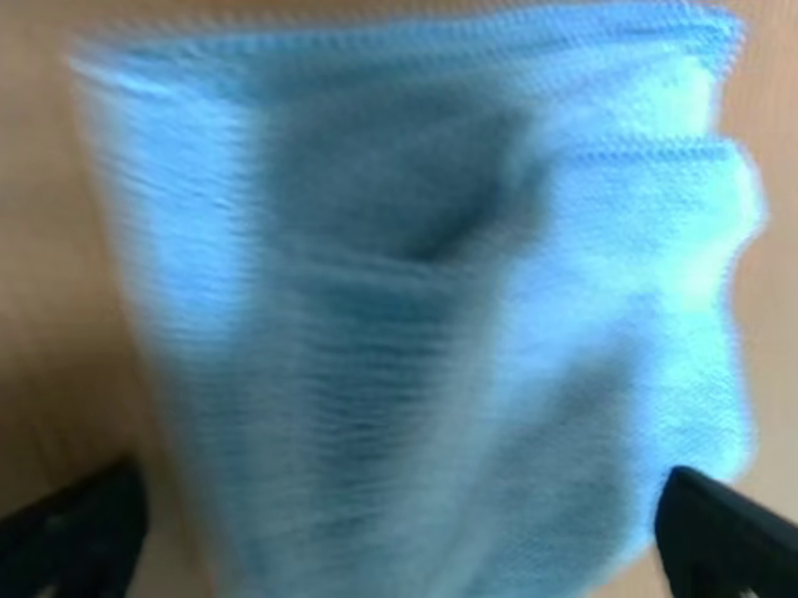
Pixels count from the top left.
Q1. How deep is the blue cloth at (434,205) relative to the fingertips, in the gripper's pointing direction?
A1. Looks like 0.032 metres.

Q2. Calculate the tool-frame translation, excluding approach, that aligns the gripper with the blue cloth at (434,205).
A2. It's 0.009 metres right and 0.042 metres up in the gripper's frame.

